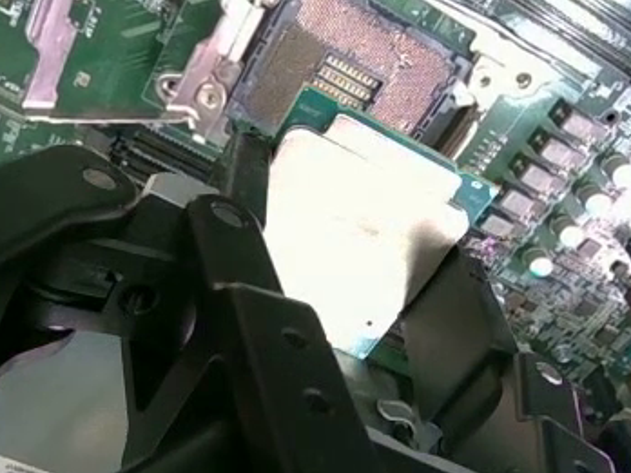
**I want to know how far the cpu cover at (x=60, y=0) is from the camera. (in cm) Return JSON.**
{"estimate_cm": 21.4}

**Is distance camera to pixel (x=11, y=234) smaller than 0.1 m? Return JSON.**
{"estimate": true}

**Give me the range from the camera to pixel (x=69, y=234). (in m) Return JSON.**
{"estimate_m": 0.097}

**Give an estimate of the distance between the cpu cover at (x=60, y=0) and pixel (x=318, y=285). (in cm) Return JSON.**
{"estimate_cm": 12.8}

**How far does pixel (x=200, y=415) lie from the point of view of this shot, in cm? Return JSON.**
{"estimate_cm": 9.0}

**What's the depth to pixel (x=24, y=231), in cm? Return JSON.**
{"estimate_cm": 8.8}

